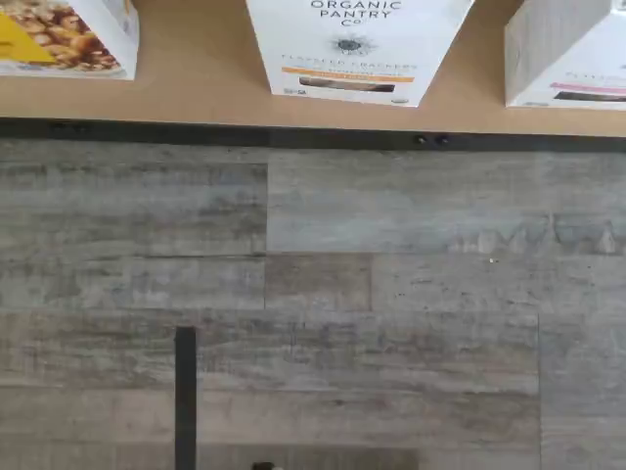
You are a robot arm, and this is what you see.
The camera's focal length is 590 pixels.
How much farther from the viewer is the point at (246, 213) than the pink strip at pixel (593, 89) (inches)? 4.9 inches
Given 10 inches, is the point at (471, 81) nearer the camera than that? nope
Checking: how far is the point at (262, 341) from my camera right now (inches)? 21.2 inches
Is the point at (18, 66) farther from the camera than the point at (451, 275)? nope
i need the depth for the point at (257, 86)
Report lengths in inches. 18.9 inches
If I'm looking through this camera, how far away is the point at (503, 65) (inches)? 18.9 inches
